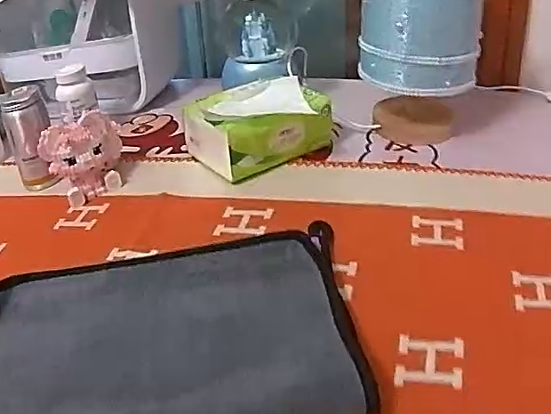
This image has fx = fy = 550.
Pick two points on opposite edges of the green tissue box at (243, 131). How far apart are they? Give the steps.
True span ≈ 15.9 cm
Opposite edges: (188, 150), (330, 103)
Apparent span = sqrt((330 - 188)^2 + (150 - 103)^2) = 150 px
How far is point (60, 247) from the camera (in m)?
0.47
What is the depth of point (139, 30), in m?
0.61
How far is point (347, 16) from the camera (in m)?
0.75
